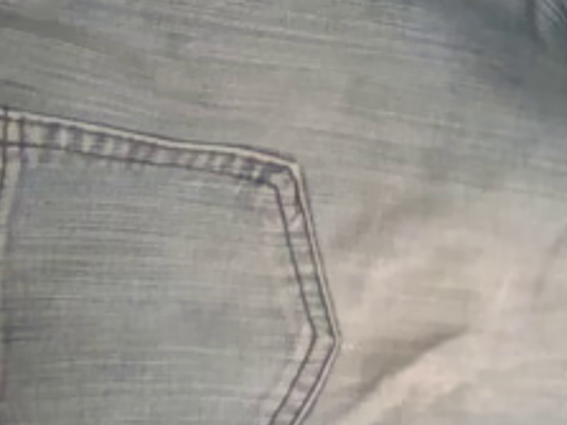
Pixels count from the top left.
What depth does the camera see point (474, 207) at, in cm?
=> About 31 centimetres from the camera.
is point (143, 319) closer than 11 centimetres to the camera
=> No.
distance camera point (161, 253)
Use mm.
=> Maybe 272 millimetres.
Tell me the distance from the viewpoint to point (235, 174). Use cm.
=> Roughly 28 centimetres from the viewpoint.
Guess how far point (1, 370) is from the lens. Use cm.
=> Looks like 26 centimetres.
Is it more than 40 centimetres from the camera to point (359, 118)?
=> No.
